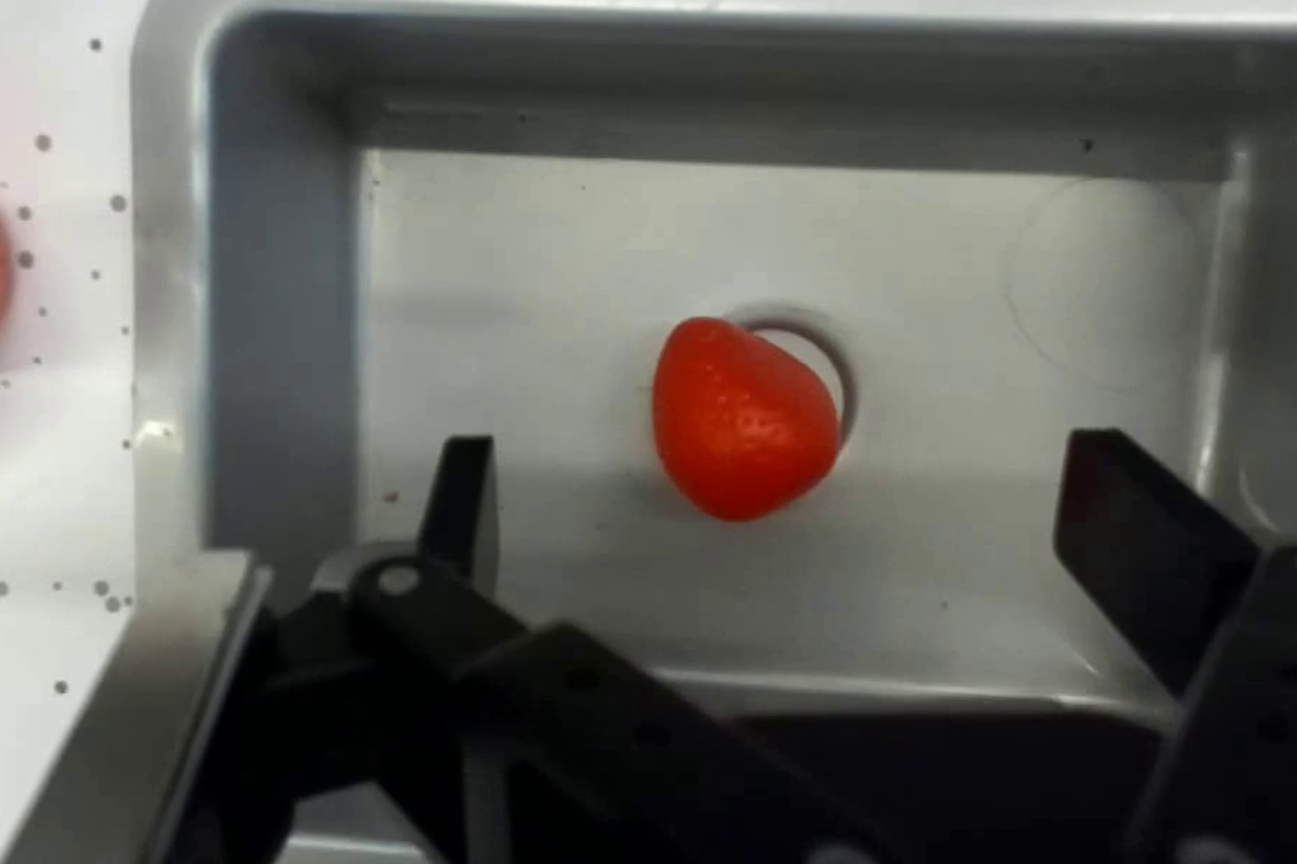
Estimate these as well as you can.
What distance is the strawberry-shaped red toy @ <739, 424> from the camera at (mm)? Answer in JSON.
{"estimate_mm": 222}
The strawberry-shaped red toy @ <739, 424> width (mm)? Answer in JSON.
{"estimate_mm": 45}
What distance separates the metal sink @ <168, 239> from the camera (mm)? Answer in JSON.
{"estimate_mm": 198}
